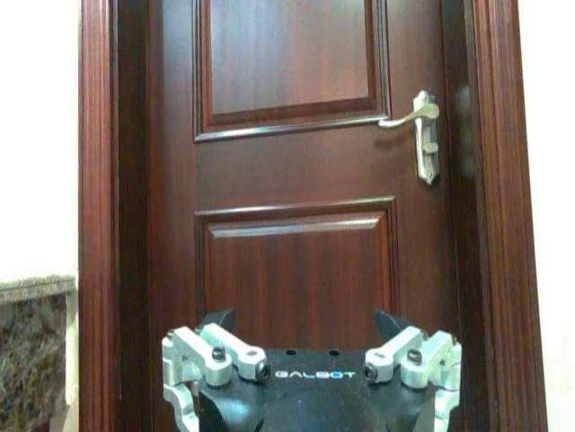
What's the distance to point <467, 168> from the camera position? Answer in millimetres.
545 millimetres

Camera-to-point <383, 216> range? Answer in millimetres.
627 millimetres

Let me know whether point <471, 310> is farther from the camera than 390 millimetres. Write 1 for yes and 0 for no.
1

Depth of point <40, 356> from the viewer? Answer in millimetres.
515 millimetres

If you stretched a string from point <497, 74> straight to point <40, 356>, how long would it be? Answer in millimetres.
886 millimetres

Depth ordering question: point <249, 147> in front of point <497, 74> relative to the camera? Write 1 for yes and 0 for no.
0

